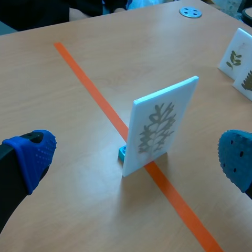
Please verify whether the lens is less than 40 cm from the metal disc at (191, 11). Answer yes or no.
No.
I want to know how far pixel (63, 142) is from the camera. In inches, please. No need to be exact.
13 in.
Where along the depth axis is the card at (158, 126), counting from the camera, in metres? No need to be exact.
0.25 m.
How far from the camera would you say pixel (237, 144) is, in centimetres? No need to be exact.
10 cm.
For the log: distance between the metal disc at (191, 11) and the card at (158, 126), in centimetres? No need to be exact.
53 cm.
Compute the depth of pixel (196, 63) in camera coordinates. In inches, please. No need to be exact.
19 in.
